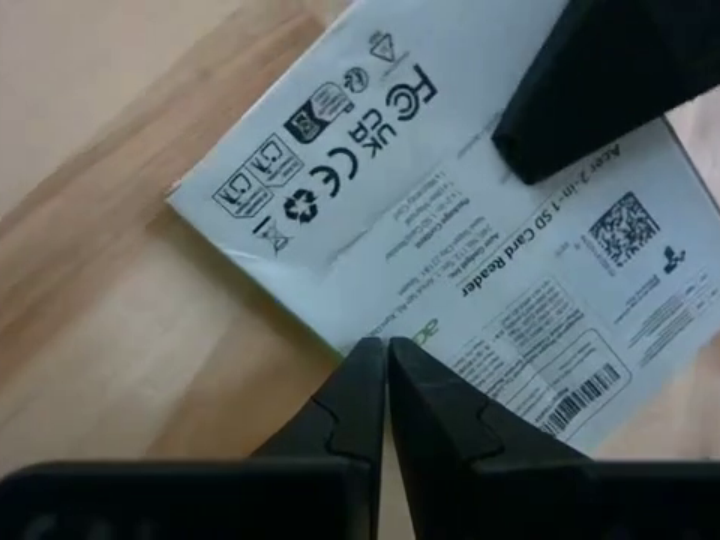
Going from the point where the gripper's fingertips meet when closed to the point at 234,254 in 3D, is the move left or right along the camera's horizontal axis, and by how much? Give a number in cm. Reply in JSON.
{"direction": "left", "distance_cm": 2.8}

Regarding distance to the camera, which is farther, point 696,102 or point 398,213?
point 696,102

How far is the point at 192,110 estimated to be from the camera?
88 mm

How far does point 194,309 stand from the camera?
0.276 ft

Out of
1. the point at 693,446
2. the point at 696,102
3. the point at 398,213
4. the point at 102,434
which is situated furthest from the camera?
the point at 696,102

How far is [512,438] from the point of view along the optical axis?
63 millimetres

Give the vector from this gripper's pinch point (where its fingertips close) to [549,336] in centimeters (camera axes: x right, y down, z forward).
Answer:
(3.8, -0.5, 0.3)

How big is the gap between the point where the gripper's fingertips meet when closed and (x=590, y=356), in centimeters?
4.9

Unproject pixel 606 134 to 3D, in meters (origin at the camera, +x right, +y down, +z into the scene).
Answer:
(0.049, -0.027, 0.098)

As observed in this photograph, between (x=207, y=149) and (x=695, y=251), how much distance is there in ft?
0.386

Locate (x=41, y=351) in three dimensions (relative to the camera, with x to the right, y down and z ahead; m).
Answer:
(-0.048, 0.012, 0.071)

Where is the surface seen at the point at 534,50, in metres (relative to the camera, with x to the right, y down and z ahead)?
(0.035, -0.044, 0.098)

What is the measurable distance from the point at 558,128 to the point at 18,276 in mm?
99

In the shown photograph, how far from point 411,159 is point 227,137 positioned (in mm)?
36

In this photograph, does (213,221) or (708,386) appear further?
(708,386)

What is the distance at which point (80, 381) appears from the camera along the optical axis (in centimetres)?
7.3

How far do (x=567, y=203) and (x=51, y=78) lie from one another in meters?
0.102

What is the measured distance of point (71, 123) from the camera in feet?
0.252

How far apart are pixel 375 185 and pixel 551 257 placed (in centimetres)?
4.5

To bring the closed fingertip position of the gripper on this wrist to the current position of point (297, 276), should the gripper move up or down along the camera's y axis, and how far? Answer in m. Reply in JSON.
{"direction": "up", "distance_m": 0.019}

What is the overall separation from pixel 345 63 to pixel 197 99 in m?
0.028

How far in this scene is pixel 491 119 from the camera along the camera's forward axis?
99mm

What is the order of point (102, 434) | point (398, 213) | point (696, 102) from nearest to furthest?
point (102, 434) < point (398, 213) < point (696, 102)

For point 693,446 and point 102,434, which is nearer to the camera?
point 102,434

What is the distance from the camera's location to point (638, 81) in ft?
0.300

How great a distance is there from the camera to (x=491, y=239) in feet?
0.345

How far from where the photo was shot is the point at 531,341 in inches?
4.40
